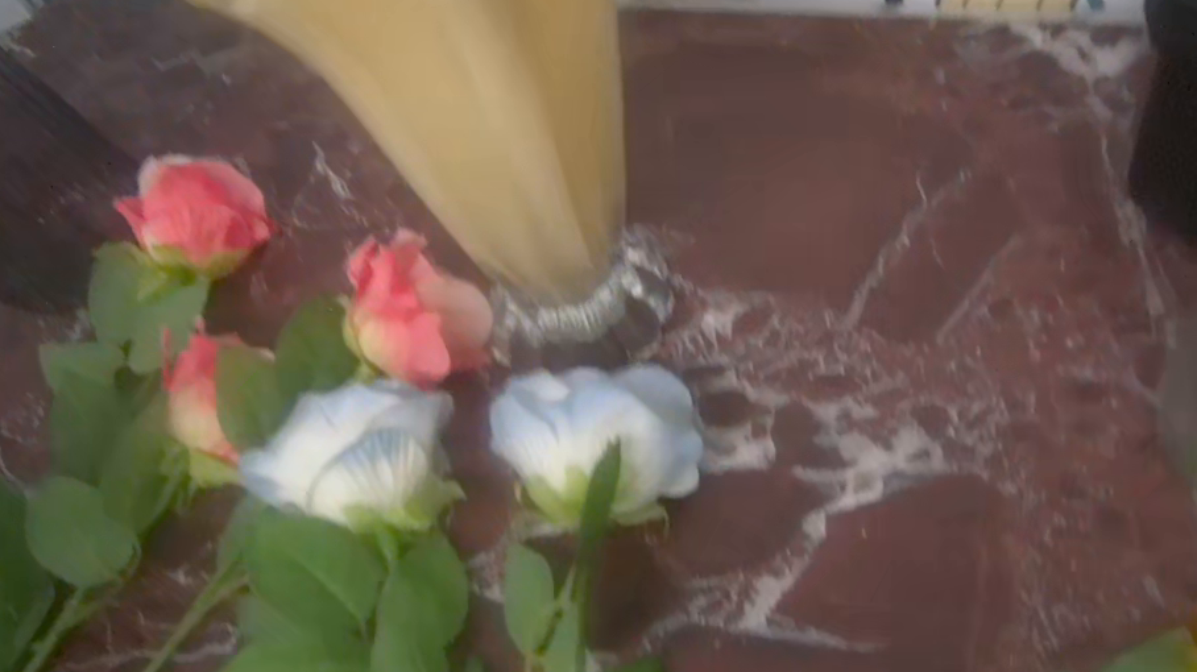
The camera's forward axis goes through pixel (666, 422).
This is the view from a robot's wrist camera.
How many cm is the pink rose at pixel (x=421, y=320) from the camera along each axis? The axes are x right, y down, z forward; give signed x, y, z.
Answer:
(-10.6, -3.8, 39.9)
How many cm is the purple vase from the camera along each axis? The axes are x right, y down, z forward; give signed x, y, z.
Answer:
(-32.6, -11.1, 44.7)
